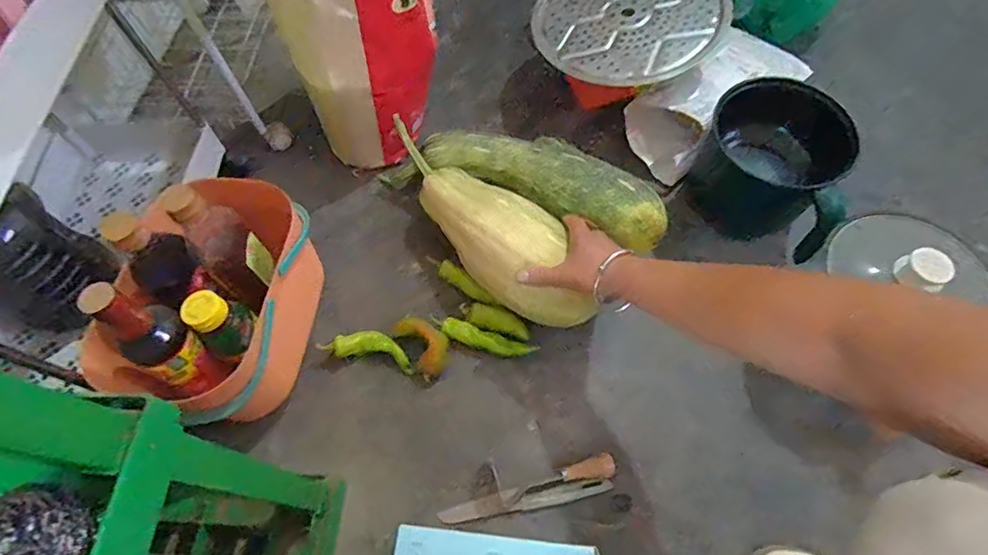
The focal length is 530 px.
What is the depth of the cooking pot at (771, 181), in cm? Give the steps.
Endpoints: (804, 82), (736, 240)
True size ≈ 22.9 cm
Size in the image = sqrt((804 - 736)^2 + (240 - 82)^2) = 172 px
Depth = focal length * true size / size in the image = 530 * 22.9 / 172 = 70.6 cm
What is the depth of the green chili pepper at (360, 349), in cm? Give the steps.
Endpoints: (317, 347), (413, 370)
True size ≈ 12.5 cm
Size in the image = sqrt((413 - 317)^2 + (370 - 347)^2) = 99 px
Depth = focal length * true size / size in the image = 530 * 12.5 / 99 = 66.9 cm
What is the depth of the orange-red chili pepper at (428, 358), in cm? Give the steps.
Endpoints: (402, 318), (440, 373)
True size ≈ 8.4 cm
Size in the image = sqrt((440 - 402)^2 + (373 - 318)^2) = 67 px
Depth = focal length * true size / size in the image = 530 * 8.4 / 67 = 66.4 cm
